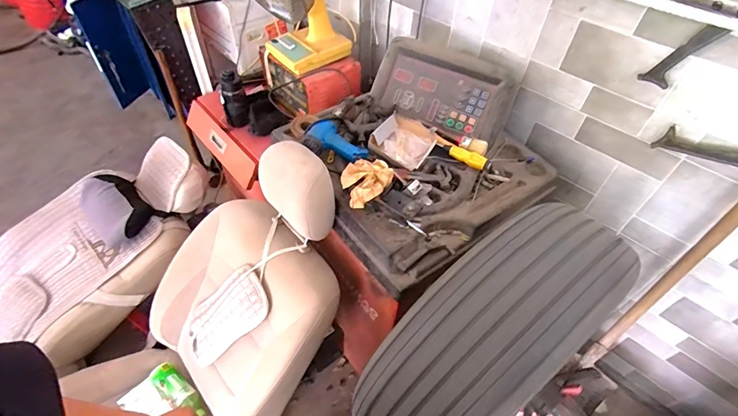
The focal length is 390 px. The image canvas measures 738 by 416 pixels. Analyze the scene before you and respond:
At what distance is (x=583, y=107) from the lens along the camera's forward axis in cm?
102.9

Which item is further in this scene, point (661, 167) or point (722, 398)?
point (722, 398)

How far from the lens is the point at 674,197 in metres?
1.002

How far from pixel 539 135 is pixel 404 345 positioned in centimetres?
84.5

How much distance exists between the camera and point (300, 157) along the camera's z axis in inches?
32.65

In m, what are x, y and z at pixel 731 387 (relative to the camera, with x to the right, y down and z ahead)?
(1.100, 0.545, 1.169)

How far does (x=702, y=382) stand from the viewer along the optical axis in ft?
4.006

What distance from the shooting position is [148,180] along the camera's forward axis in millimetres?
1420

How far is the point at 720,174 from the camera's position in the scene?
91.0 cm

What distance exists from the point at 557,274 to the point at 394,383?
31.0 cm

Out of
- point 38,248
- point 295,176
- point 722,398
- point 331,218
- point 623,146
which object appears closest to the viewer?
point 295,176

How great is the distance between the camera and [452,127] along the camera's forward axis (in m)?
1.085

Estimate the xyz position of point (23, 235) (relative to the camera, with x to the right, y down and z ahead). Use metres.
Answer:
(-1.256, 0.101, 1.402)

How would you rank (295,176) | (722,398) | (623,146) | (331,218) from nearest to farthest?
1. (295,176)
2. (331,218)
3. (623,146)
4. (722,398)

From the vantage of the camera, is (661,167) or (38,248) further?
(38,248)

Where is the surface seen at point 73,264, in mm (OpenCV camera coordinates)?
(-1045, 201, 1359)

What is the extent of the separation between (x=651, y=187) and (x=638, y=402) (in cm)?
86.7

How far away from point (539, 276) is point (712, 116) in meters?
0.650

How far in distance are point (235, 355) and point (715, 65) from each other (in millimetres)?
1286

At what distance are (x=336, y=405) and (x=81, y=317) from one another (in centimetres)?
87.9

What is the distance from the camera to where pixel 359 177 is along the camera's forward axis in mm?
879

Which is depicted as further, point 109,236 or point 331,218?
point 109,236

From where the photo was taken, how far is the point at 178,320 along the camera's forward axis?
1133mm
